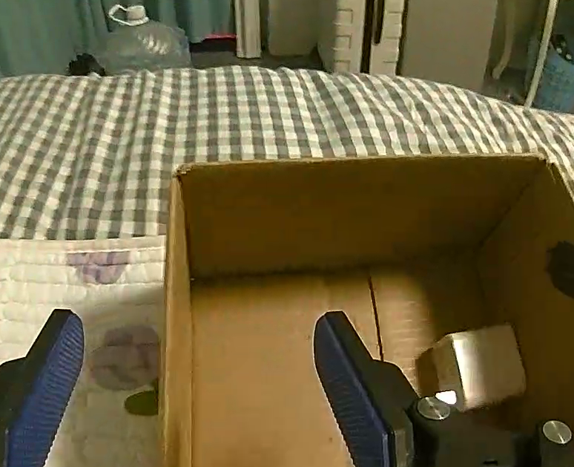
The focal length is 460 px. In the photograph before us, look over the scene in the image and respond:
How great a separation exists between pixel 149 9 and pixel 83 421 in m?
2.092

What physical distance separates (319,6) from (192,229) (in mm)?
1774

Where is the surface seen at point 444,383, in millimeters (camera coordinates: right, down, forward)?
(100, 91, 259)

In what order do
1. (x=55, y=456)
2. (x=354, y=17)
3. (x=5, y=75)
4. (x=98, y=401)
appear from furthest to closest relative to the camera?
(x=354, y=17), (x=5, y=75), (x=98, y=401), (x=55, y=456)

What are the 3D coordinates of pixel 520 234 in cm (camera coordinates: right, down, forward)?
(15.2, 0.3, 26.7)

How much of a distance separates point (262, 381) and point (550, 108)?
2.030 metres

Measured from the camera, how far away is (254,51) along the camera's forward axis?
2049mm

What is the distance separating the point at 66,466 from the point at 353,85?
0.399 m

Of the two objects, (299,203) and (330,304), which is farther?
(330,304)

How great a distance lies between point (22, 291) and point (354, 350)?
253mm

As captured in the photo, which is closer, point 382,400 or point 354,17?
point 382,400

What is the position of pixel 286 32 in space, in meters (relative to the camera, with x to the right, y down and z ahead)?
(0.025, -0.933, 1.999)

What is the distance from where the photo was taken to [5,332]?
24.9 centimetres

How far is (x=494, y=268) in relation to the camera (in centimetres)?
29.5

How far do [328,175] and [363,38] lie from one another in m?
1.573

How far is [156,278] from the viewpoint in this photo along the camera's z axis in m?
0.293

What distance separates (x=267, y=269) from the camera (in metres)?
0.290

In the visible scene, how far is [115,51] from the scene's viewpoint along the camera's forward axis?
1329mm

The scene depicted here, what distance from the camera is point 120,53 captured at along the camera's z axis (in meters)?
1.331

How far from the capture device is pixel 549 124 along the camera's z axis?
458mm

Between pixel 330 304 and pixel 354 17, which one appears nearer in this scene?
pixel 330 304

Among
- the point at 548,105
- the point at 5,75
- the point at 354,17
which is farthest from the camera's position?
the point at 548,105

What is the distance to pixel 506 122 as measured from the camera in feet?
1.389
